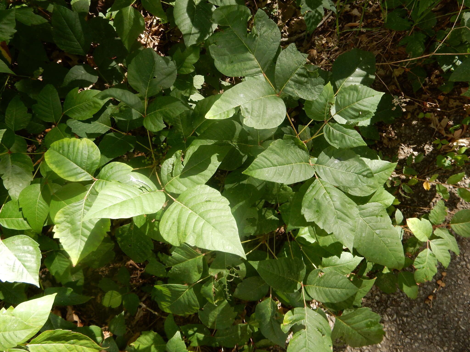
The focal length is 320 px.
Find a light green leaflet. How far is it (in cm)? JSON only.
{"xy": [202, 221], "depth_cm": 38.0}
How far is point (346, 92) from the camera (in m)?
0.44
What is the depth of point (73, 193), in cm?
47.2
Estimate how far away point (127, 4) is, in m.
0.49
